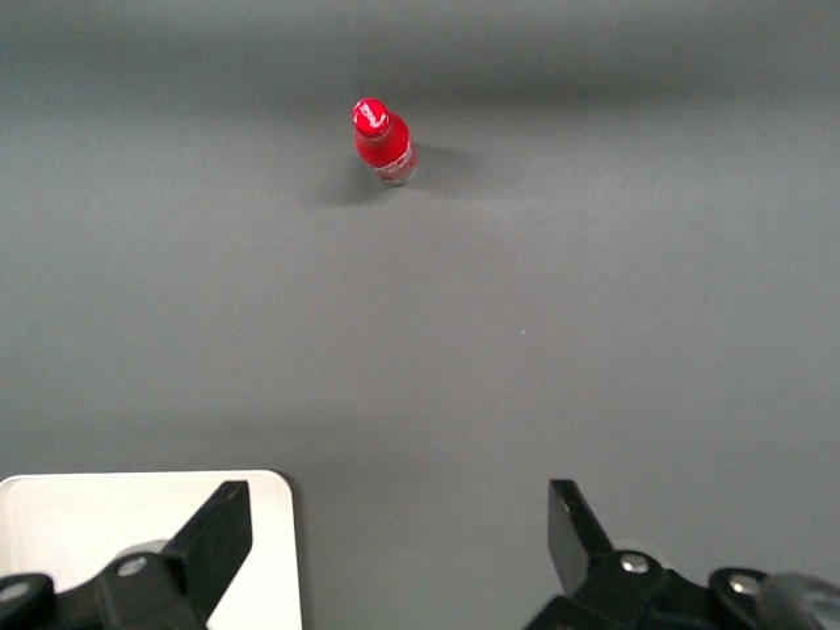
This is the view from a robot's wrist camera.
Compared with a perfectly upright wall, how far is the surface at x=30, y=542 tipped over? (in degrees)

~89 deg.

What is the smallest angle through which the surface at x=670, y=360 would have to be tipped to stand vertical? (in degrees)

~90 deg.

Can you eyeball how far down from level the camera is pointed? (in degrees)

~85 deg.

